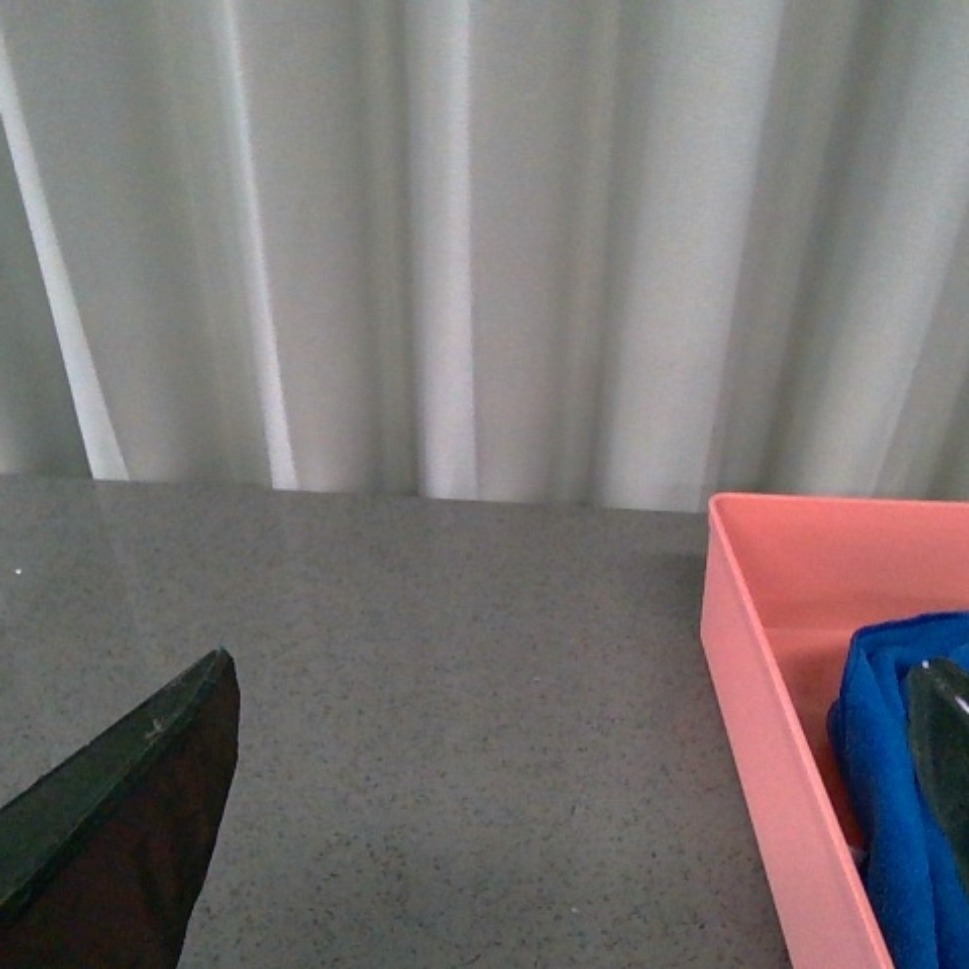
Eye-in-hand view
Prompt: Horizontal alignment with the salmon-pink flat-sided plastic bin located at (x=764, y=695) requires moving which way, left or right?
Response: right

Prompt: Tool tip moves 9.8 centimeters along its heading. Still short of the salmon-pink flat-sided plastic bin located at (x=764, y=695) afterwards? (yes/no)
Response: yes

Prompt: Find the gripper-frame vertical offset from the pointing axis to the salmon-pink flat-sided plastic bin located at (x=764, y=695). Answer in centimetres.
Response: down: 20.7 centimeters

